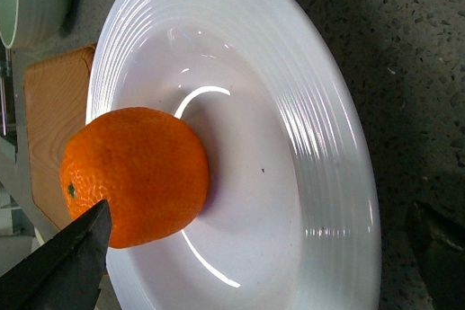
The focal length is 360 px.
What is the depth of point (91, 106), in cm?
24.9
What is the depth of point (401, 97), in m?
0.116
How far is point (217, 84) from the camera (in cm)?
18.0
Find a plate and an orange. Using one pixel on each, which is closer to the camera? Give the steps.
Plate: pixel (293, 116), depth ~ 11.5 cm
Orange: pixel (136, 180), depth ~ 15.8 cm
Compare the depths: 11.5 < 15.8
Answer: plate
